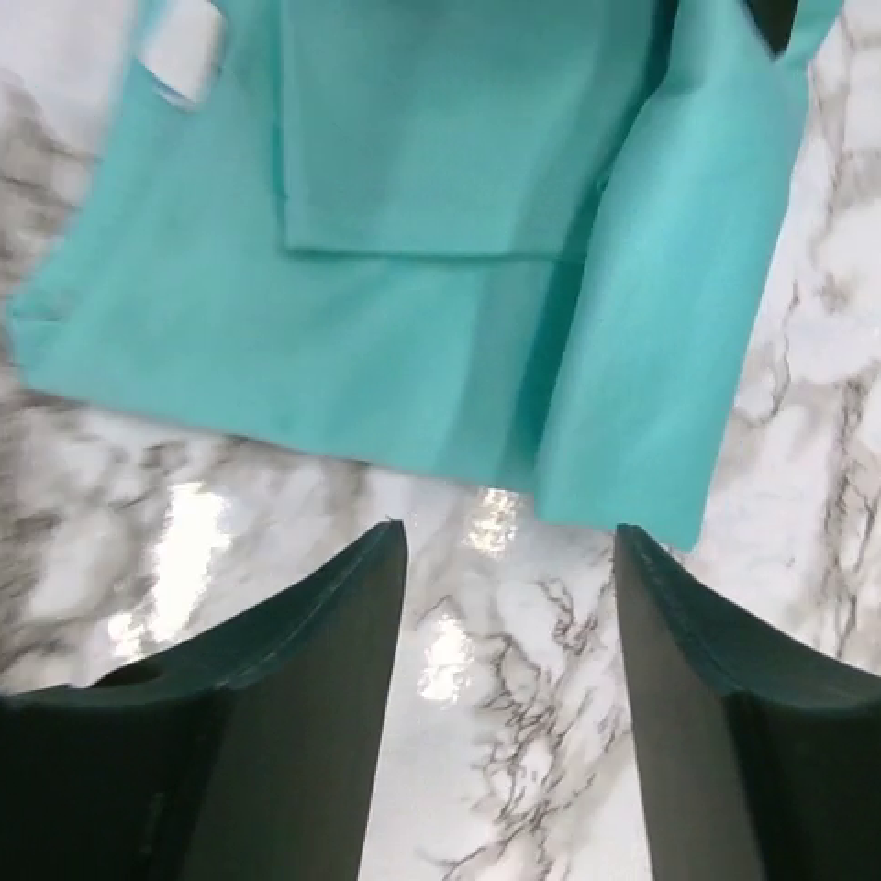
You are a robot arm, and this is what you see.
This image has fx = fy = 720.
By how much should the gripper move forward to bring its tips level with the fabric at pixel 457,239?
around 12.0 cm
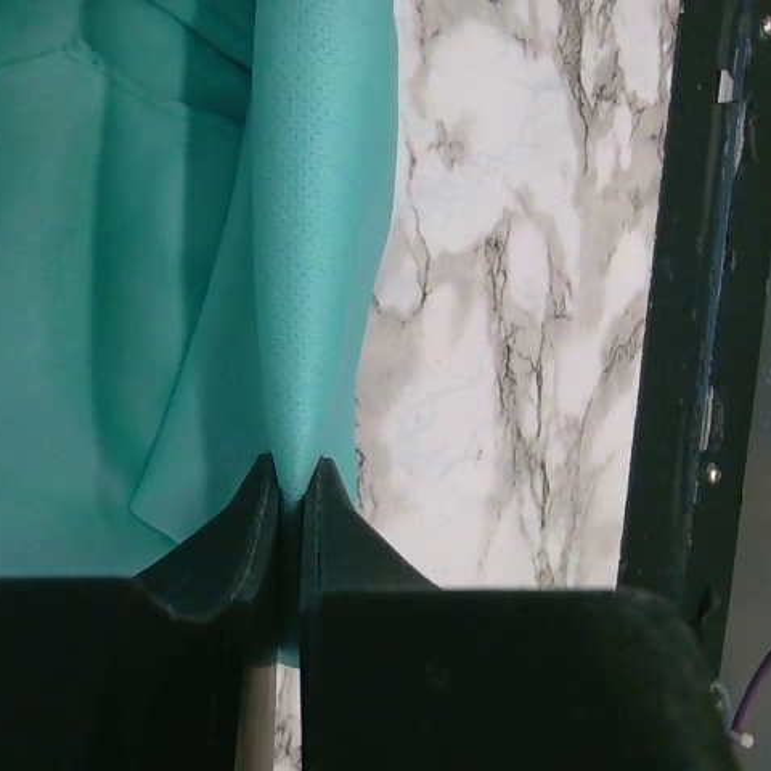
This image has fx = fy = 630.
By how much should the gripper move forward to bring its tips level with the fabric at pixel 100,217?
around 4.3 cm
